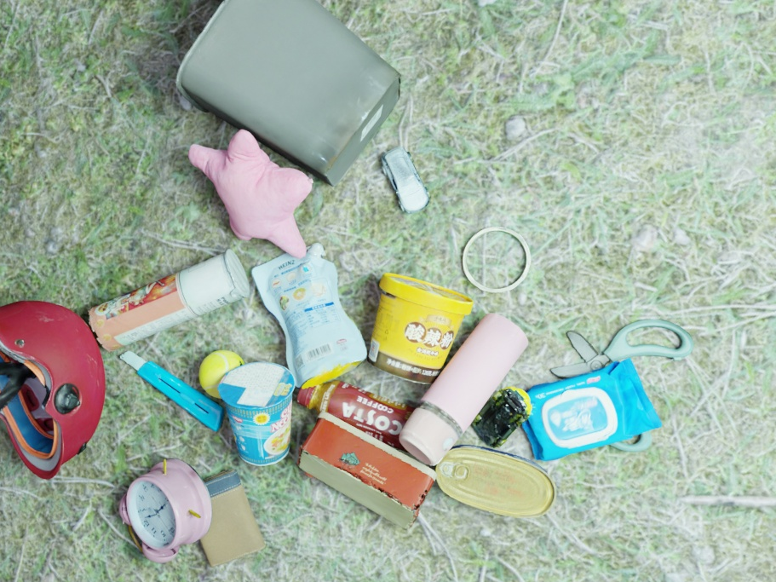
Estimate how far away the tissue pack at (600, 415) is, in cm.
95.4
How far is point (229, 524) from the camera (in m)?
1.05
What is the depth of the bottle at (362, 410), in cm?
102.1
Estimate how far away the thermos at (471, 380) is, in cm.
96.6
